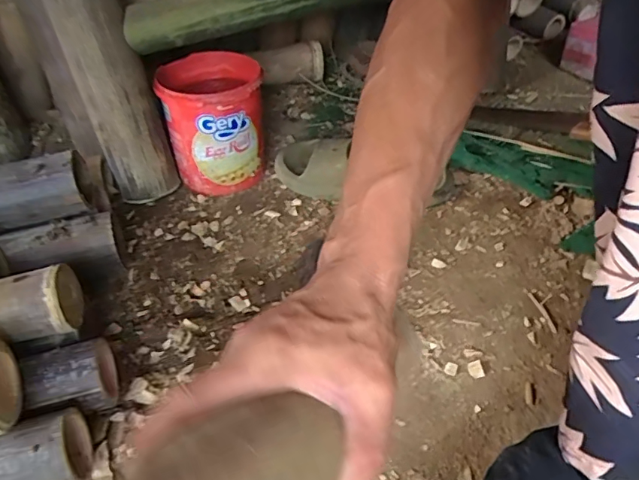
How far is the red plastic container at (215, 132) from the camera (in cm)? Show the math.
Edges: (208, 51), (208, 195)
True span ≈ 20.9 cm
Apparent span = 195 − 51 = 144 px
Focal length ≈ 500 px
Distance from the camera = focal length × true span ÷ apparent span = 500 × 20.9 ÷ 144 = 72.6 cm
